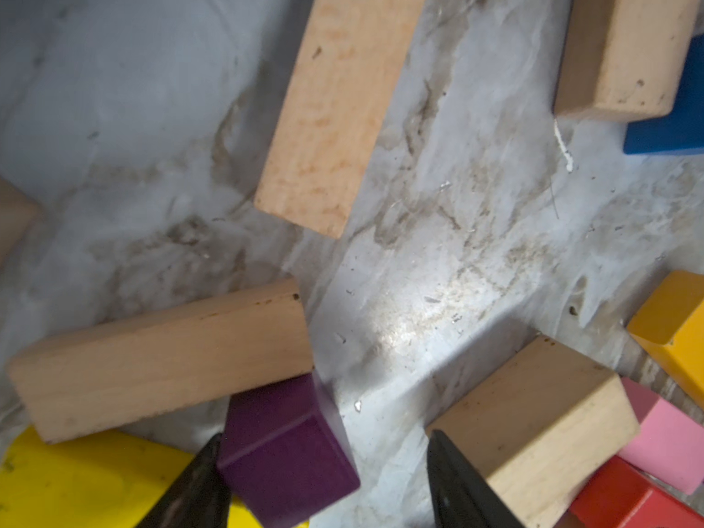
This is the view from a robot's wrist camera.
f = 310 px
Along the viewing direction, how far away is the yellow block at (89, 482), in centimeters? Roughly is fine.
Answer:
About 8 centimeters.
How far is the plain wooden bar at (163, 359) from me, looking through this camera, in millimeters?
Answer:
About 74 millimeters.
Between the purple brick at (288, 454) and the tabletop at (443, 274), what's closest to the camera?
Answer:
The purple brick.
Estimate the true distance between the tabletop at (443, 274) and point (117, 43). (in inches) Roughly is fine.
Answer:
About 4 inches.
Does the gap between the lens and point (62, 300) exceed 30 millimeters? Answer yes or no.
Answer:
Yes.
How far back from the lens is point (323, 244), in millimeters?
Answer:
About 93 millimeters.
